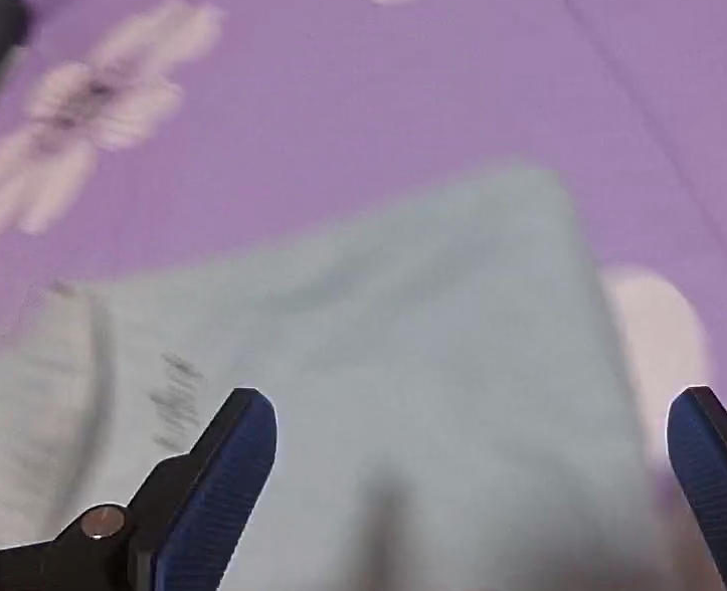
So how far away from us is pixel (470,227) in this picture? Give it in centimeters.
19.6 cm
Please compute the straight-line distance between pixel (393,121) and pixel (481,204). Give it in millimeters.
105 mm
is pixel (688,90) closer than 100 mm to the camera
no
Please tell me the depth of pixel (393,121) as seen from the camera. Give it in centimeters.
28.6 cm
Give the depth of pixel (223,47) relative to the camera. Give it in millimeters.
397 mm
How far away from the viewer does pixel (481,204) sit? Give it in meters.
0.198 m
